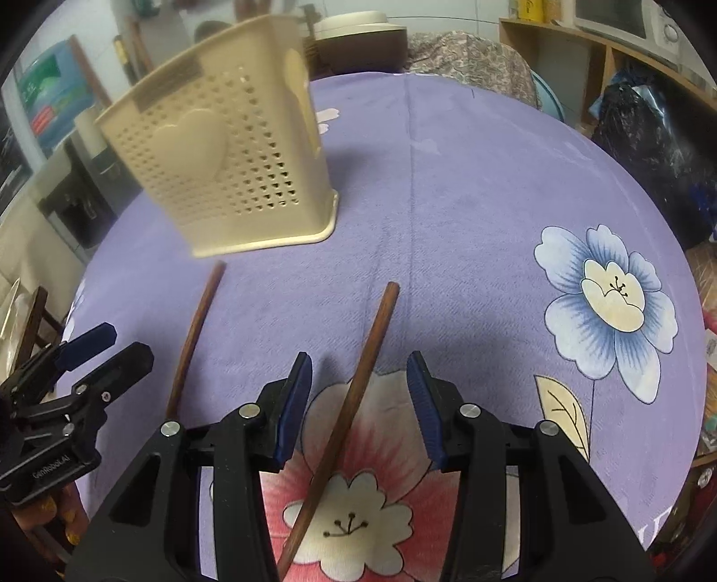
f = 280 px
Check which of point column 520, row 468 and point column 153, row 171 is farther from the camera.
(A) point column 153, row 171 (B) point column 520, row 468
A
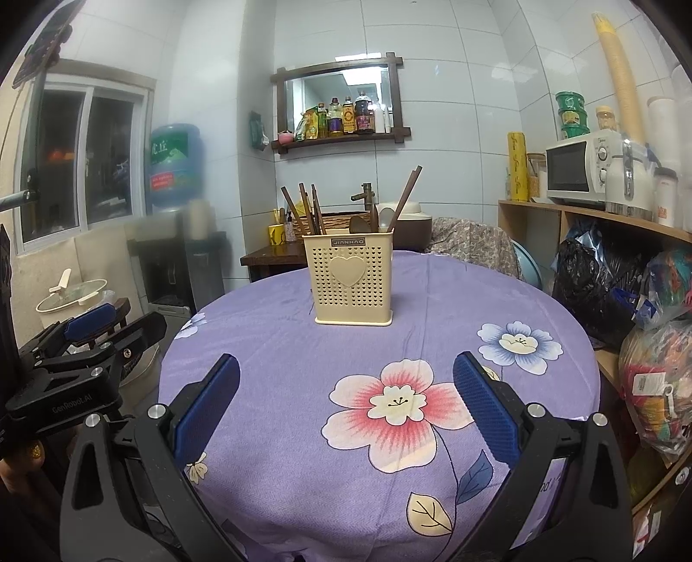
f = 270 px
Check which of point column 353, row 105 and point column 554, row 237 is farther from the camera.
(A) point column 554, row 237 (B) point column 353, row 105
B
